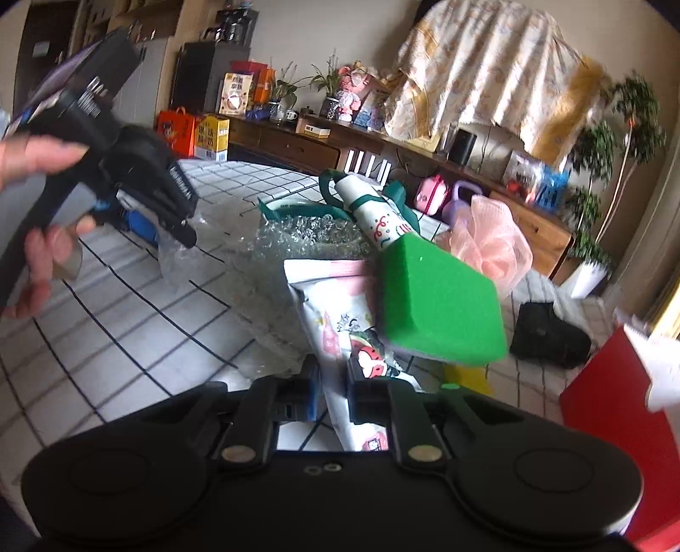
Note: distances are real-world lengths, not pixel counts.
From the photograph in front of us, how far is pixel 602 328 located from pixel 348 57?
6.745 ft

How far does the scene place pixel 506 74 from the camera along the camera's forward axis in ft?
3.984

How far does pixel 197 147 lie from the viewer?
1.973 meters

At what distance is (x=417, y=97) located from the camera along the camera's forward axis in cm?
152.1

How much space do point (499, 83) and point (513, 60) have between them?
6.86 inches

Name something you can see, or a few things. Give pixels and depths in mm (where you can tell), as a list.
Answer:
- green sponge (442, 306)
- pink mesh puff (493, 246)
- black pouch (548, 336): 304 mm
- red box (616, 433)
- white printed pouch (340, 327)

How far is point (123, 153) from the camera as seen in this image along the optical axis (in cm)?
14.7

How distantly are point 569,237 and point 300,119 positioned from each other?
1650 millimetres

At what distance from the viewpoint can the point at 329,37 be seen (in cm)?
164.7

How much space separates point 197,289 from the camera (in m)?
0.269

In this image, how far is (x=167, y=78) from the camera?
202.6 centimetres

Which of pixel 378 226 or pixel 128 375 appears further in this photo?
pixel 378 226

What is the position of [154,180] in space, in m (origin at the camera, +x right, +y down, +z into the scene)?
(-0.114, -0.069, 0.169)

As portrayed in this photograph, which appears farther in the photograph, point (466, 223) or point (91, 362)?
point (466, 223)

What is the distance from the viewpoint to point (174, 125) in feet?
6.460

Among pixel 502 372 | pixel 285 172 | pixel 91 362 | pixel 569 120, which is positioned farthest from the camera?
pixel 569 120

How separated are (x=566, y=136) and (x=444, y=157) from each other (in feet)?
2.457

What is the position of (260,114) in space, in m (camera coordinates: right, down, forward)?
(-0.506, -1.200, 1.906)
